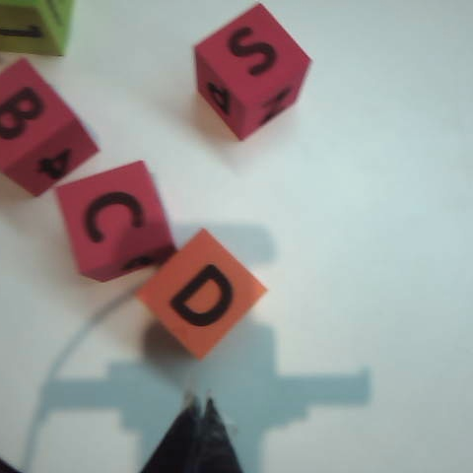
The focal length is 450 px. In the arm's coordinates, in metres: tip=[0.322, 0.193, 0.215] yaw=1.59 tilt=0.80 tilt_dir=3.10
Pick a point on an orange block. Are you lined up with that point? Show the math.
Orange block: pixel (201, 293)
Going straight down, the gripper lands at: (213, 370)
Offset right in the picture ≈ -0.007 m
Offset up in the picture ≈ 0.040 m
Picture right, in the arm's axes = (cos(yaw), sin(yaw)) = (cos(1.59), sin(1.59)) = (-0.019, 1.000)
Picture up, in the arm's axes = (-sin(yaw), cos(yaw)) = (-1.000, -0.019)
Move = offset right × picture right + offset up × picture up = -0.007 × (-0.019, 1.000) + 0.040 × (-1.000, -0.019) = (-0.040, -0.008) m
Target = tip + move = (0.322, 0.193) + (-0.040, -0.008) = (0.282, 0.185) m
Length of the move = √((-0.040)² + (-0.008)²) = 0.041 m
Lined up (within 0.02 m)? 0.041 ≥ 0.02, so no
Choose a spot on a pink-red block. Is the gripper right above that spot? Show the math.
Pink-red block: pixel (15, 115)
Going straight down, the gripper lands at: (213, 370)
Offset right in the picture ≈ -0.114 m
Offset up in the picture ≈ 0.135 m
Picture right, in the arm's axes = (cos(yaw), sin(yaw)) = (cos(1.59), sin(1.59)) = (-0.019, 1.000)
Picture up, in the arm's axes = (-sin(yaw), cos(yaw)) = (-1.000, -0.019)
Move = offset right × picture right + offset up × picture up = -0.114 × (-0.019, 1.000) + 0.135 × (-1.000, -0.019) = (-0.133, -0.117) m
Target = tip + move = (0.322, 0.193) + (-0.133, -0.117) = (0.189, 0.076) m
Length of the move = √((-0.133)² + (-0.117)²) = 0.177 m
Lined up (within 0.02 m)? 0.177 ≥ 0.02, so no
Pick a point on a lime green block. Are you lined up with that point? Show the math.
Lime green block: pixel (33, 27)
Going straight down, the gripper lands at: (213, 370)
Offset right in the picture ≈ -0.121 m
Offset up in the picture ≈ 0.206 m
Picture right, in the arm's axes = (cos(yaw), sin(yaw)) = (cos(1.59), sin(1.59)) = (-0.019, 1.000)
Picture up, in the arm's axes = (-sin(yaw), cos(yaw)) = (-1.000, -0.019)
Move = offset right × picture right + offset up × picture up = -0.121 × (-0.019, 1.000) + 0.206 × (-1.000, -0.019) = (-0.204, -0.125) m
Target = tip + move = (0.322, 0.193) + (-0.204, -0.125) = (0.118, 0.068) m
Length of the move = √((-0.204)² + (-0.125)²) = 0.239 m
Lined up (within 0.02 m)? 0.239 ≥ 0.02, so no
